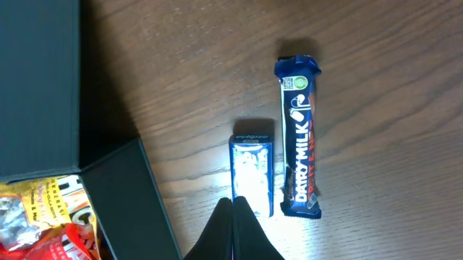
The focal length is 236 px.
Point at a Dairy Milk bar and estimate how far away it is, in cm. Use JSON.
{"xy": [298, 137], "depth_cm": 18.4}
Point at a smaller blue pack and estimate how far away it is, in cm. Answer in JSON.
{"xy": [252, 170], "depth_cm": 20.7}
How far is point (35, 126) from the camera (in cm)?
19.8
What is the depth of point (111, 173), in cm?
20.4
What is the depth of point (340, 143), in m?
0.207
